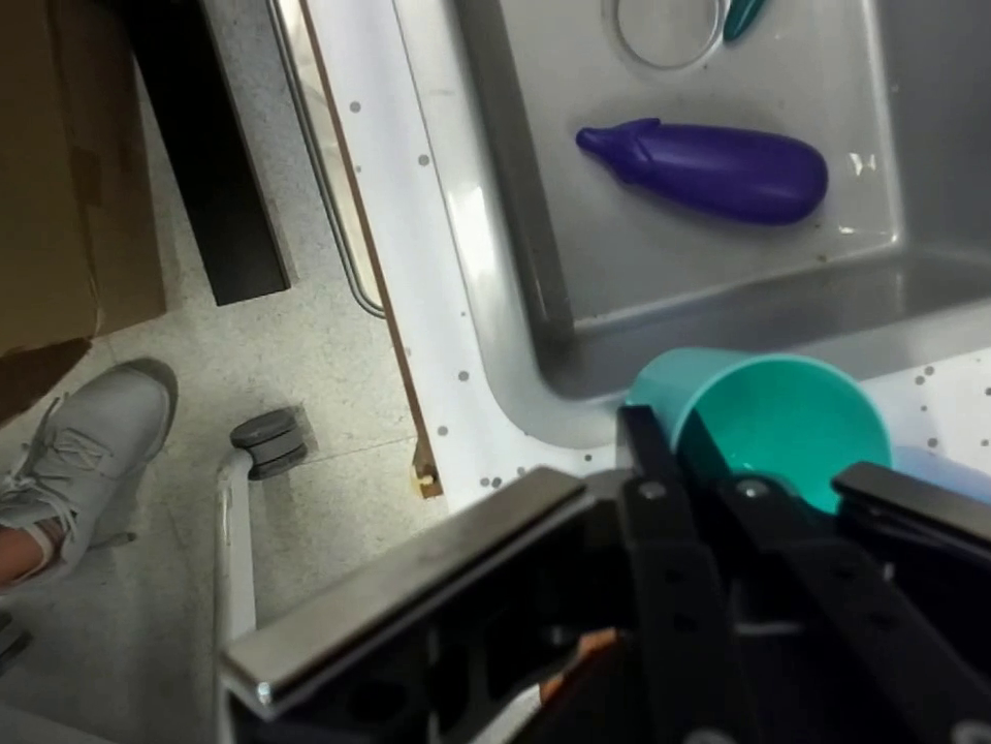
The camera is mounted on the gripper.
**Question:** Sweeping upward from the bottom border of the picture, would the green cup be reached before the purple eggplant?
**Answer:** yes

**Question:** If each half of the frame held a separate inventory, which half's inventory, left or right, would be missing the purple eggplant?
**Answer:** left

